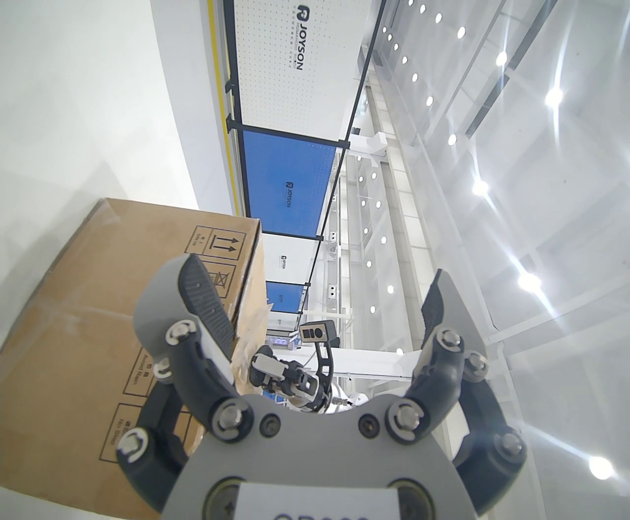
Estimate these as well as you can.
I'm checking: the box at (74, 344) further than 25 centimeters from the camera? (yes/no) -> no
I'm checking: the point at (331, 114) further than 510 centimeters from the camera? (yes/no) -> no
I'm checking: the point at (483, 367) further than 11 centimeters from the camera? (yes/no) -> no
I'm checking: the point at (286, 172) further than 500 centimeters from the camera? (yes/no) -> no
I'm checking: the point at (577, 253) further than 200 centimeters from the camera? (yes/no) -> yes
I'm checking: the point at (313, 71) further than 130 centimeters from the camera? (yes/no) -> yes
